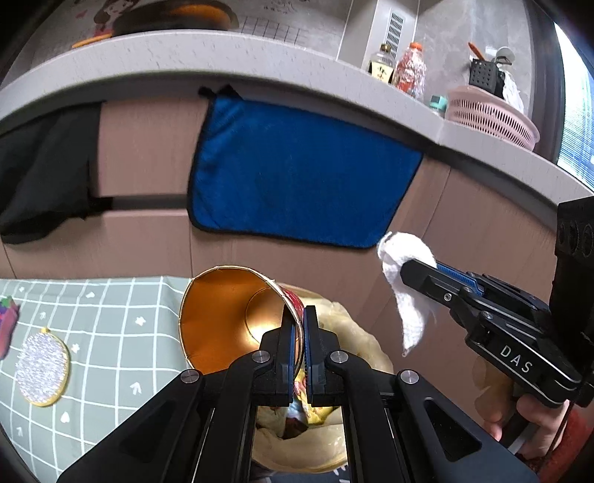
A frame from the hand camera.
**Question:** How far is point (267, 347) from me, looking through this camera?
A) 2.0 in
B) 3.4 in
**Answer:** B

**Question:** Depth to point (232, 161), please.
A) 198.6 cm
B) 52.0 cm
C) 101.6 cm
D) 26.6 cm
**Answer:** D

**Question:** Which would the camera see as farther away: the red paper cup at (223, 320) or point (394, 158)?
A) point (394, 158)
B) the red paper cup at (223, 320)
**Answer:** A

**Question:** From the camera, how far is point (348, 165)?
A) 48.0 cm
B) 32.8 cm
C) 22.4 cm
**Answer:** B

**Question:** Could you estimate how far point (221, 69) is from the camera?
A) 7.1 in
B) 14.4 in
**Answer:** A

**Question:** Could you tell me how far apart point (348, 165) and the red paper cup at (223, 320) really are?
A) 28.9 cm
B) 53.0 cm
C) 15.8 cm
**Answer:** A

